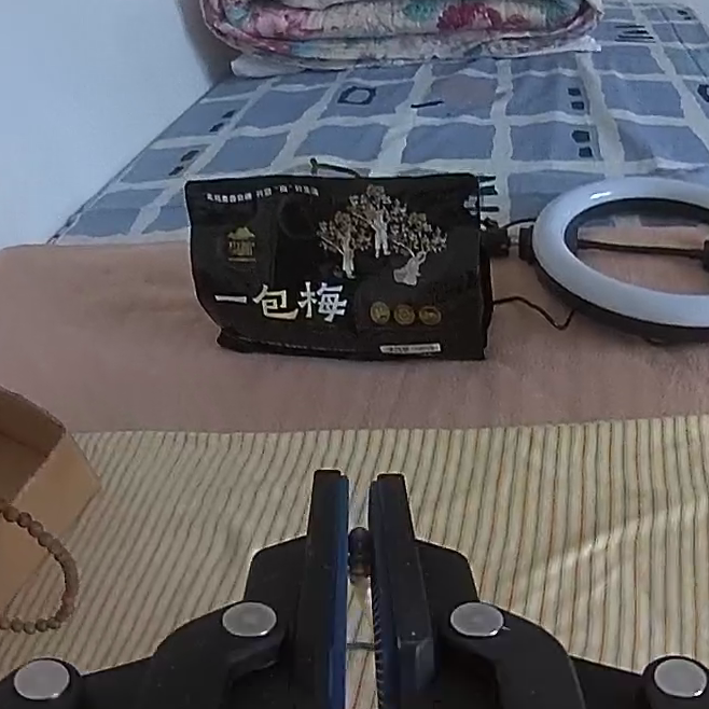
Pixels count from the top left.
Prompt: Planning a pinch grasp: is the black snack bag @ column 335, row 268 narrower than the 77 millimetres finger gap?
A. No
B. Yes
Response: A. No

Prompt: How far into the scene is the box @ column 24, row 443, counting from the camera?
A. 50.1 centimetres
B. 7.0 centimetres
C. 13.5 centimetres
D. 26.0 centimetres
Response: A. 50.1 centimetres

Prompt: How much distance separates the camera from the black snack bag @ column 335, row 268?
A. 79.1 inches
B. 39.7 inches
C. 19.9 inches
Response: C. 19.9 inches

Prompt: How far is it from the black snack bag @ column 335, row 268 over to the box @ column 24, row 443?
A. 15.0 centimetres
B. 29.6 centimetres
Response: B. 29.6 centimetres

